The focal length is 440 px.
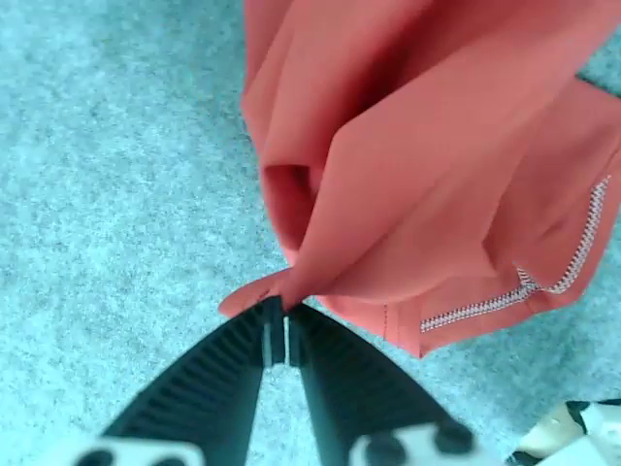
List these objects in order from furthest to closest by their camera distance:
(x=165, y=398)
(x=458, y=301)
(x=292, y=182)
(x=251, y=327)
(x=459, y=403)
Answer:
(x=459, y=403)
(x=458, y=301)
(x=292, y=182)
(x=251, y=327)
(x=165, y=398)

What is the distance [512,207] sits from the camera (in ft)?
0.66

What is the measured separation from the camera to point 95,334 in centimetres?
23.8

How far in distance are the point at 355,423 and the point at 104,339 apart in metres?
0.20

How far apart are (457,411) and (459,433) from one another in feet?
0.62

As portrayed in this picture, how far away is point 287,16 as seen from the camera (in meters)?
0.17

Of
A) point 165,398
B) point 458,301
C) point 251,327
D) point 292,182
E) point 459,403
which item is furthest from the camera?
point 459,403

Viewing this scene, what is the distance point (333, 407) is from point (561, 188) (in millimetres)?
160

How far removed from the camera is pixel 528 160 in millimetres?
194

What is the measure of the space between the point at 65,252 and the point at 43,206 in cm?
2.5

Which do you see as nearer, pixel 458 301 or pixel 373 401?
pixel 373 401

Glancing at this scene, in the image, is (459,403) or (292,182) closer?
(292,182)

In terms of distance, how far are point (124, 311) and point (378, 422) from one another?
186 mm

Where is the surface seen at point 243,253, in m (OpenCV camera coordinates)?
(-0.033, 0.010, 0.219)

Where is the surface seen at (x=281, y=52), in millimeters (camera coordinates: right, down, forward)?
(-11, -72, 174)

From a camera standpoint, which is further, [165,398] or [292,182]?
[292,182]

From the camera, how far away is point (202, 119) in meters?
0.20

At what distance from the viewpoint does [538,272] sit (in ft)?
0.69

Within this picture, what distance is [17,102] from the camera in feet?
0.65

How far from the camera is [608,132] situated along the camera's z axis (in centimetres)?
18.8

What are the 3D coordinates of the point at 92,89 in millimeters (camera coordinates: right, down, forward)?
(-96, -64, 196)

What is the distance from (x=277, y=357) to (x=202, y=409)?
0.119 feet

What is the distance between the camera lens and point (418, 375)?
23.8cm
